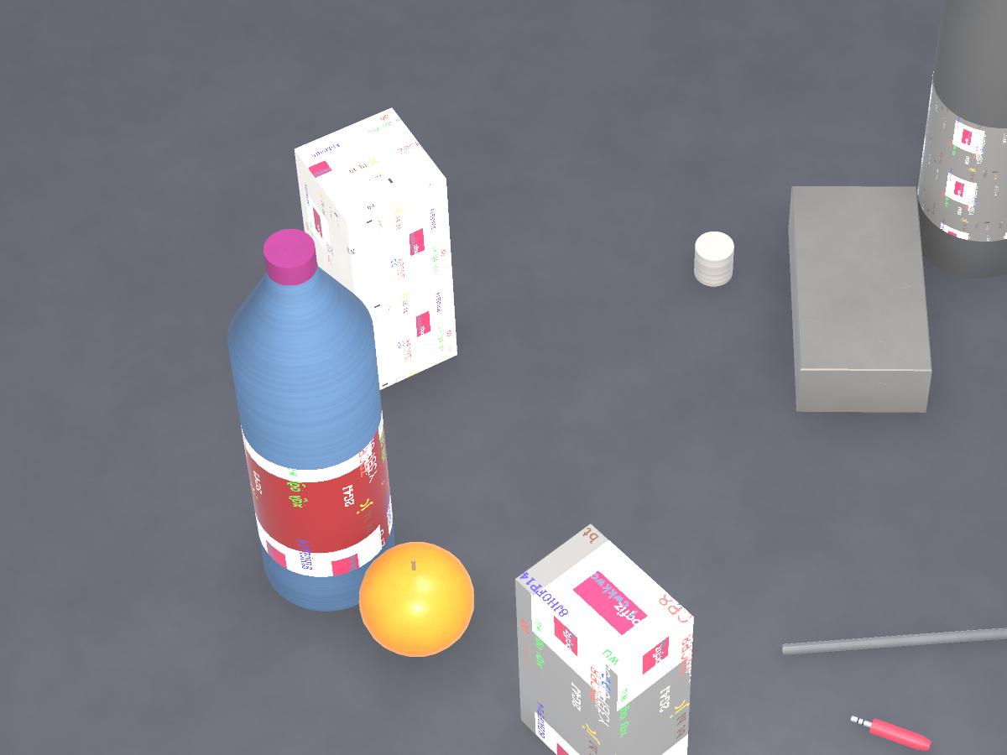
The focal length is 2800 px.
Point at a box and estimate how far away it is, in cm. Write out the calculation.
Position in the image: (858, 299)
Endpoints: (791, 302), (924, 296)
Apparent span = √((924 − 791)² + (302 − 296)²) = 133 px
Actual span ≈ 9.2 cm
Depth = focal length × actual span ÷ apparent span = 2800 × 9.2 ÷ 133 = 193.7 cm
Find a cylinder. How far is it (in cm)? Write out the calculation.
Position in the image: (713, 258)
Endpoints: (712, 286), (715, 232)
Apparent span = √((715 − 712)² + (286 − 232)²) = 54 px
Actual span ≈ 3.9 cm
Depth = focal length × actual span ÷ apparent span = 2800 × 3.9 ÷ 54 = 202.2 cm
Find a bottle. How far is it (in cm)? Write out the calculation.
Position in the image: (311, 427)
Endpoints: (241, 431), (381, 408)
Apparent span = √((381 − 241)² + (431 − 408)²) = 142 px
Actual span ≈ 8.7 cm
Depth = focal length × actual span ÷ apparent span = 2800 × 8.7 ÷ 142 = 171.5 cm
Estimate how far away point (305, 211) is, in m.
1.881
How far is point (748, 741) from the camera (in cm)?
176.2
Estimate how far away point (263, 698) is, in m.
1.791
